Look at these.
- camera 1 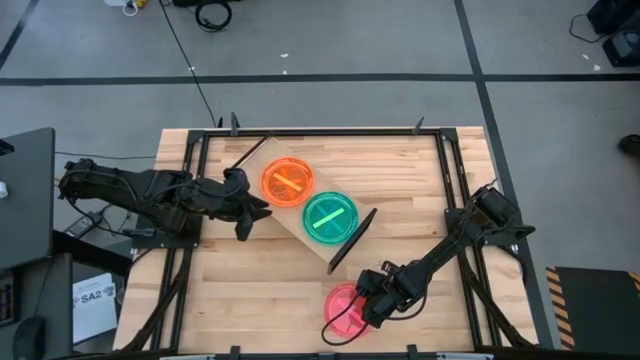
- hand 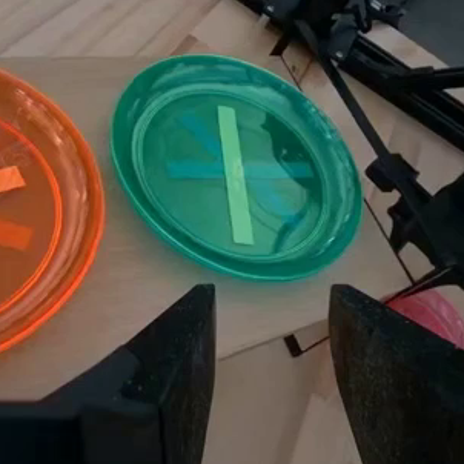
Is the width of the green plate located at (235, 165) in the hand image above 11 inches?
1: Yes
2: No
2: No
